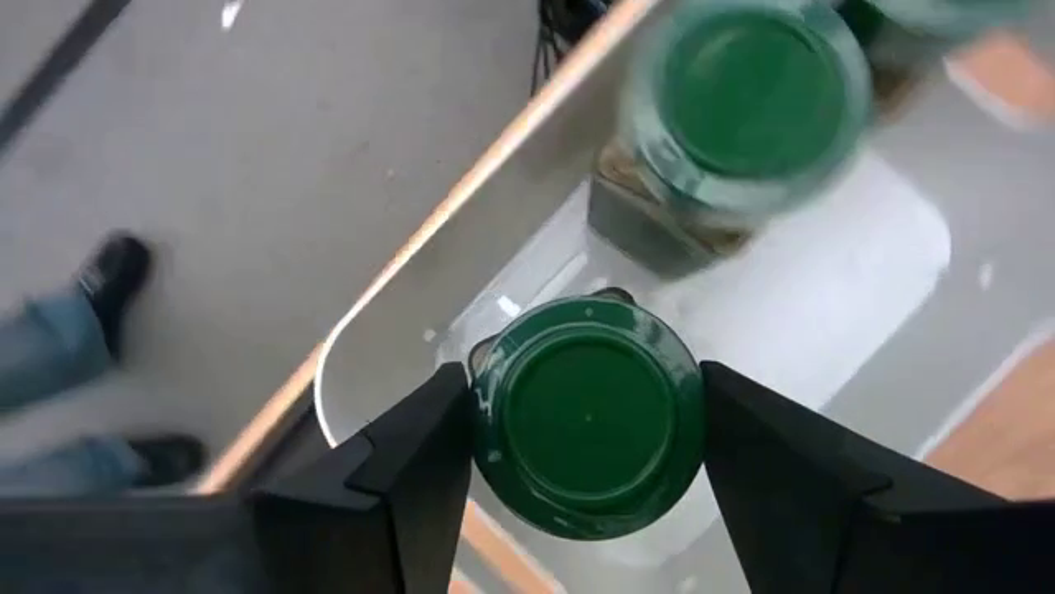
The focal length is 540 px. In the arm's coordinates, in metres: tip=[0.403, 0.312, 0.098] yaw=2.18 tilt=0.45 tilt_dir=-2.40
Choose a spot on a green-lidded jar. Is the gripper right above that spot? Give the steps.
Green-lidded jar: pixel (581, 418)
Going straight down, the gripper lands at: (581, 395)
Gap right in the picture ≈ 0.000 m
Gap up in the picture ≈ -0.002 m
Picture right, in the arm's axes = (cos(yaw), sin(yaw)) = (cos(2.18), sin(2.18)) = (-0.572, 0.820)
Picture up, in the arm's axes = (-sin(yaw), cos(yaw)) = (-0.820, -0.572)
Move = gap right × picture right + gap up × picture up = 0.000 × (-0.572, 0.820) + (-0.002) × (-0.820, -0.572) = (0.002, 0.001) m
Goal = tip + move = (0.403, 0.312) + (0.002, 0.001) = (0.405, 0.313) m
Distance to move = √(0.002² + 0.001²) = 0.002 m
Lined up (within 0.02 m)? 0.002 < 0.02, so yes
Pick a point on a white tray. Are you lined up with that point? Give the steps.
White tray: pixel (890, 266)
Going straight down, the gripper lands at: (581, 395)
Gap right in the picture ≈ 0.116 m
Gap up in the picture ≈ 0.040 m
Picture right, in the arm's axes = (cos(yaw), sin(yaw)) = (cos(2.18), sin(2.18)) = (-0.572, 0.820)
Picture up, in the arm's axes = (-sin(yaw), cos(yaw)) = (-0.820, -0.572)
Move = gap right × picture right + gap up × picture up = 0.116 × (-0.572, 0.820) + 0.040 × (-0.820, -0.572) = (-0.099, 0.072) m
Goal = tip + move = (0.403, 0.312) + (-0.099, 0.072) = (0.304, 0.384) m
Distance to move = √((-0.099)² + 0.072²) = 0.122 m
Lined up (within 0.02 m)? 0.122 ≥ 0.02, so no
